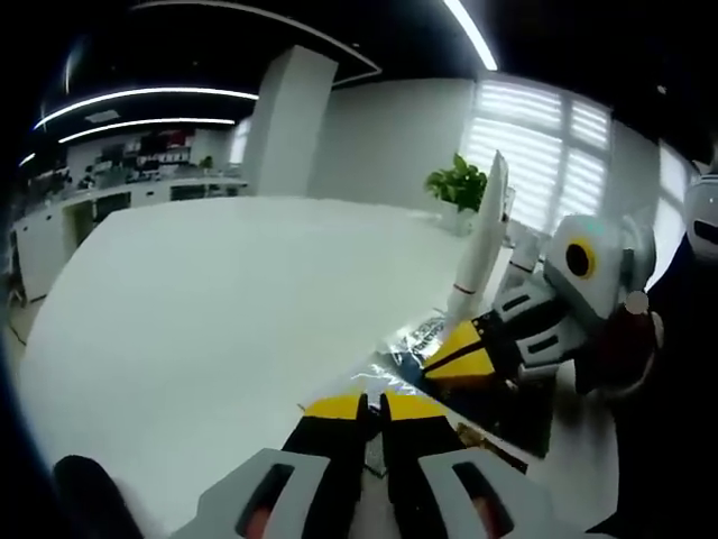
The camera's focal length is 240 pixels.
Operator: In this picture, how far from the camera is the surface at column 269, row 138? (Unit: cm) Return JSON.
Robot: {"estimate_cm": 214.2}
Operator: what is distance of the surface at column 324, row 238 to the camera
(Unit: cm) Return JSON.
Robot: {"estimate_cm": 45.5}
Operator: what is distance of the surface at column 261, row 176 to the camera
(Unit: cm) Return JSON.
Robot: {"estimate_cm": 230.5}
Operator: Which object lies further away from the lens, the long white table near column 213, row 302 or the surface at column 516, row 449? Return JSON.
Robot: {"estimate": "long white table near column 213, row 302"}
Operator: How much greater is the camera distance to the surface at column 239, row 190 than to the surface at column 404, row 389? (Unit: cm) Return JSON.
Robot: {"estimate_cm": 244.0}
